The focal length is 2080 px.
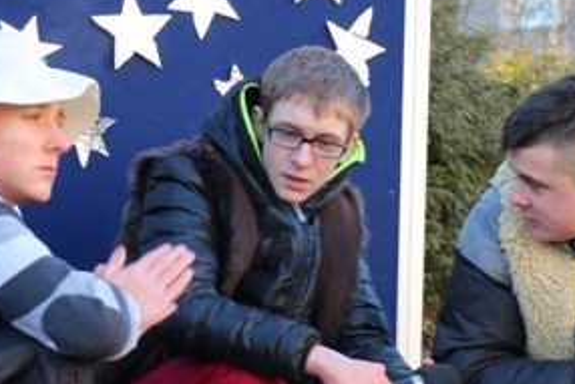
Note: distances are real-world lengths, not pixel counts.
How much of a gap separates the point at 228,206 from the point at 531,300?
0.70 meters

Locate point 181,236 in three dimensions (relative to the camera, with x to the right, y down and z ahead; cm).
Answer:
(-23, 10, 448)

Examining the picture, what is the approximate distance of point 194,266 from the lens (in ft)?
14.6

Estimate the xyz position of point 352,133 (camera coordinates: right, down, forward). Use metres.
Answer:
(0.15, -0.13, 4.64)

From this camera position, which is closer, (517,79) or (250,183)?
(250,183)

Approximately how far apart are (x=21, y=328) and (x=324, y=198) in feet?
3.50

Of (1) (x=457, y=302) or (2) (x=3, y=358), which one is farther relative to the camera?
(1) (x=457, y=302)

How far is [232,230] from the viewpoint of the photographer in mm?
4549

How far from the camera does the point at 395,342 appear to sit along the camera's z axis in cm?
549

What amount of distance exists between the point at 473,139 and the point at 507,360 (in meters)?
2.60

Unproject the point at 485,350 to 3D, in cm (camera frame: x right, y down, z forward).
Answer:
(44, 35, 464)

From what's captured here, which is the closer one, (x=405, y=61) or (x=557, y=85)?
(x=557, y=85)

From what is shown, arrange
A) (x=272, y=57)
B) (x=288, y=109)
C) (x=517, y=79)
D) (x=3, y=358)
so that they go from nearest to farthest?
(x=3, y=358), (x=288, y=109), (x=272, y=57), (x=517, y=79)

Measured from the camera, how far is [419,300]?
5.56m

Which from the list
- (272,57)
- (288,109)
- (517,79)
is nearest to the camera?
(288,109)

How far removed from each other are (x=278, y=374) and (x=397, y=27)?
1.54 metres

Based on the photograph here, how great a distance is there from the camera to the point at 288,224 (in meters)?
4.66

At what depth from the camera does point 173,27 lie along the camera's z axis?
5.29 m

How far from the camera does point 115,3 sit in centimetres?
521

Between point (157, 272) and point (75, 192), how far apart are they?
1.10 meters

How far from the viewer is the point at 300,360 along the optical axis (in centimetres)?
434

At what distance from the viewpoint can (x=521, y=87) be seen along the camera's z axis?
7.77 metres

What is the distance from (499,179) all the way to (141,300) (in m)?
1.07
